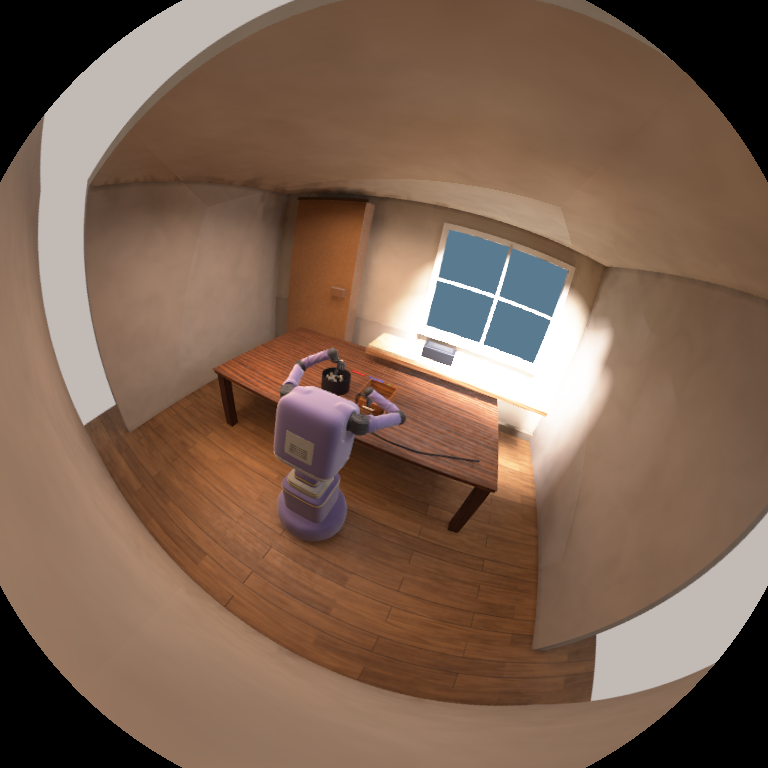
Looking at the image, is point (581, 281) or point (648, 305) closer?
point (648, 305)

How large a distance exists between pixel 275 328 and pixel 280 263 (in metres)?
1.124

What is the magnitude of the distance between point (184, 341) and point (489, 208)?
3.671 m

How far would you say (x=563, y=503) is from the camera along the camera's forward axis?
6.072ft

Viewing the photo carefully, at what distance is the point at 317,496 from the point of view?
1.584 m

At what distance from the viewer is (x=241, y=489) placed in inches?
77.11

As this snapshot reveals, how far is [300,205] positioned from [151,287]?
2.102 m

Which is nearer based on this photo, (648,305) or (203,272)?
(648,305)

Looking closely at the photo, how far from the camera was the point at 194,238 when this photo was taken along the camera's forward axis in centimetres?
206.8

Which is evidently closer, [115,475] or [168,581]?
[168,581]

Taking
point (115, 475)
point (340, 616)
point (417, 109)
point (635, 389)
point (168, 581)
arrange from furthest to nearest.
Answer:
1. point (115, 475)
2. point (635, 389)
3. point (340, 616)
4. point (417, 109)
5. point (168, 581)

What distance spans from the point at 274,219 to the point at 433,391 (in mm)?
3294

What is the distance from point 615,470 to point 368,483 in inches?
84.64

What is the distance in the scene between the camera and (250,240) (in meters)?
2.871

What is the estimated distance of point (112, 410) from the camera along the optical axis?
2.096 metres

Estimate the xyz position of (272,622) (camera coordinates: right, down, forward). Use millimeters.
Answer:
(-736, 1574, 1099)

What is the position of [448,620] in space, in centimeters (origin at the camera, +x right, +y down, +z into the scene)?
(46.7, 171.4, 130.4)

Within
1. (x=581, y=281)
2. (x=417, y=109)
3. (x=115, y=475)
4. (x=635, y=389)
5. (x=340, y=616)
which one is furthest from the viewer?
(x=581, y=281)

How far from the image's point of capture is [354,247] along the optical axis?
9.226ft

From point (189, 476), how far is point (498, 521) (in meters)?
2.999

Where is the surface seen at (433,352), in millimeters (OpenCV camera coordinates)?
(532, -339, 2763)

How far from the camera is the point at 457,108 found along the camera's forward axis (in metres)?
0.526

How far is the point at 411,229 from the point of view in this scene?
2.789m
